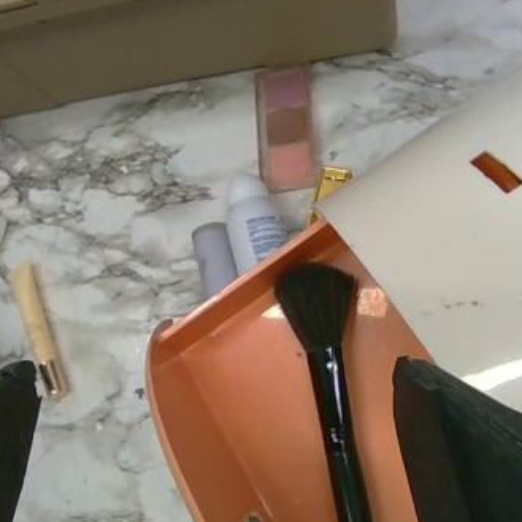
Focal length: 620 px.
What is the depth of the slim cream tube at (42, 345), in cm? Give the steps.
Real size ≈ 12.2 cm
Edges: (19, 267), (57, 396)
Apparent size = √((57 − 19)² + (396 − 267)²) = 134 px
Distance = focal length × real size / apparent size = 620 × 12.2 / 134 = 56.4 cm
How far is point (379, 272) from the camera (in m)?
0.22
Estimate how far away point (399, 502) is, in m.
0.26
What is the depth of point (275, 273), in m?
0.28
